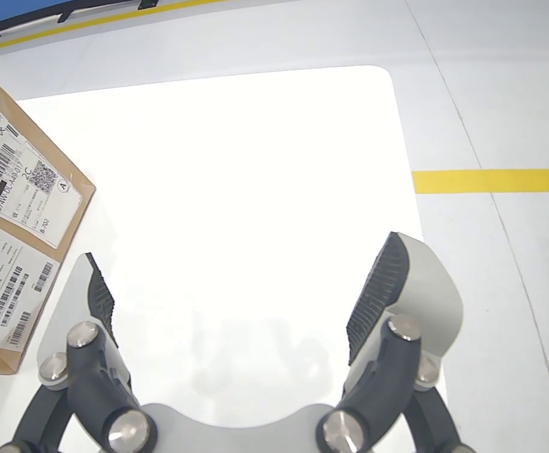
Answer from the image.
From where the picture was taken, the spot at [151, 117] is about 40.9 cm away.
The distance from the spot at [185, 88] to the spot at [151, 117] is 7.1 cm.
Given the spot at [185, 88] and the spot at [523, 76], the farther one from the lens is the spot at [523, 76].
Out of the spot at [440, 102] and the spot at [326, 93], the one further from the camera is the spot at [440, 102].
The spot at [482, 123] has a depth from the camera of 117.5 cm.
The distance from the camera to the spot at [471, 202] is 98.5 cm.
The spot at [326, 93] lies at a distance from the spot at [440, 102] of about 110.6 cm.
